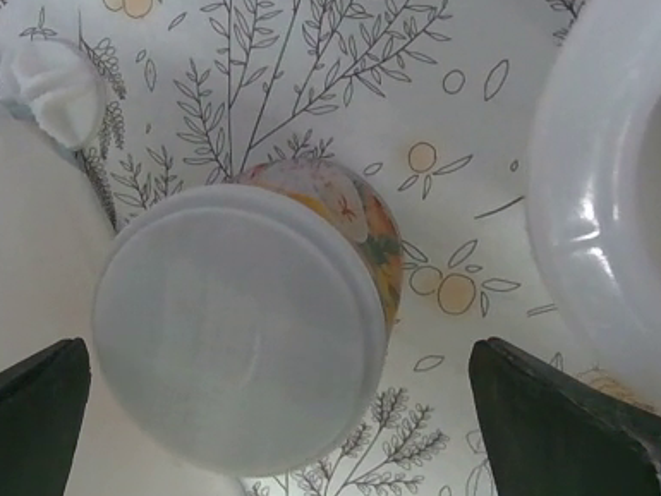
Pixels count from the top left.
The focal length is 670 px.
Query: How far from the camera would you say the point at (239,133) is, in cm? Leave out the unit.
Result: 20.6
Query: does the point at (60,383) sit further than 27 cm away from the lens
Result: no
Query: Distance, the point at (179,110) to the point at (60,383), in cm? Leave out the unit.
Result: 10.5
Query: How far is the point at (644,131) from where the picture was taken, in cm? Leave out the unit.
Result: 9.1
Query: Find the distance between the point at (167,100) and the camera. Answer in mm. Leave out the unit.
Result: 208
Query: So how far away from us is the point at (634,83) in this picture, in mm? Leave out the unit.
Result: 89
